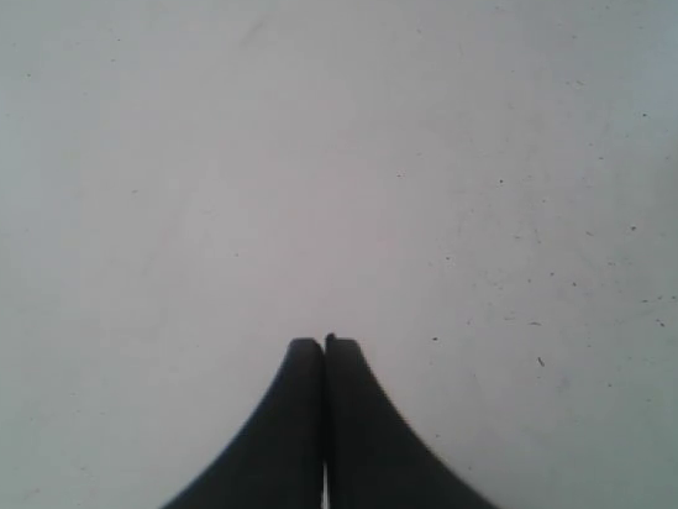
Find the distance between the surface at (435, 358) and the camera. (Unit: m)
0.26 m.
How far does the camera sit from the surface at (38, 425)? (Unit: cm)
25 cm.
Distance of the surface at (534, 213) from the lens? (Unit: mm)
299 mm.
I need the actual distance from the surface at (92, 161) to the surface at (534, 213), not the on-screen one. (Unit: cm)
24 cm.
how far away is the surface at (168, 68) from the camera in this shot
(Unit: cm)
38 cm.
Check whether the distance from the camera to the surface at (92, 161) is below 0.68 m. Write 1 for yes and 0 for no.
1
